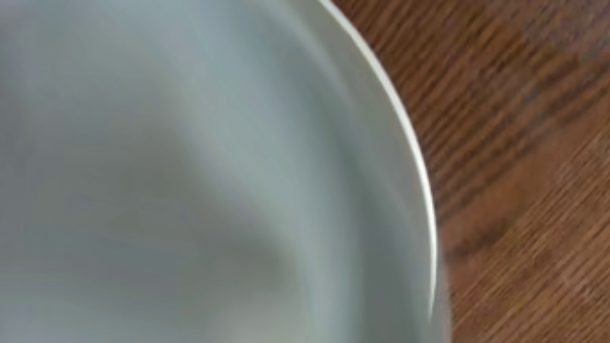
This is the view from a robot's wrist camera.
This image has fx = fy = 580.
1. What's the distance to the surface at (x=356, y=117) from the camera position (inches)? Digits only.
6.4
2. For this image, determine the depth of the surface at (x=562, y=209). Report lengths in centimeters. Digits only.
15.9
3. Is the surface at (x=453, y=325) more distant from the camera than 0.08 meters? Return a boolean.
True
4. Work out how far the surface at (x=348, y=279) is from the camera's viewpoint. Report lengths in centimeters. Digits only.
17.2
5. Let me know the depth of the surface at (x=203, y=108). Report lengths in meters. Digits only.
0.170
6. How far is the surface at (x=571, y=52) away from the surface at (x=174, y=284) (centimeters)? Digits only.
13.6
